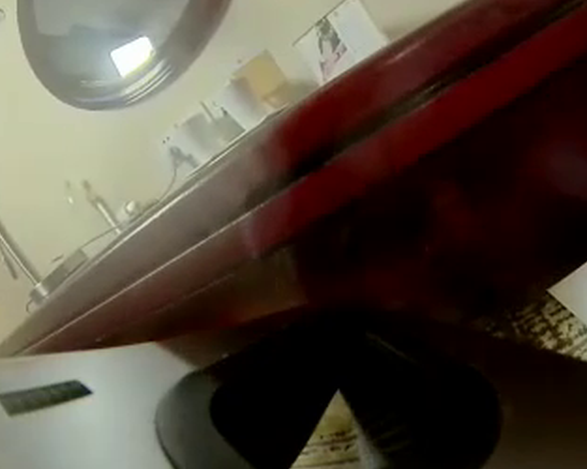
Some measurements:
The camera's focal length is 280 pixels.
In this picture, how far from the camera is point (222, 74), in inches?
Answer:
22.3 in
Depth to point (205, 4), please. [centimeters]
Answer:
48.4 cm
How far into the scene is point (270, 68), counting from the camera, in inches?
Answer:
21.3 in
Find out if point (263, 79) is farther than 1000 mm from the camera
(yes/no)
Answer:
No
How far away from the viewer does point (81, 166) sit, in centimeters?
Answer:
77.4 cm
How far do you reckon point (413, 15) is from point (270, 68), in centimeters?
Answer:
32.7 cm
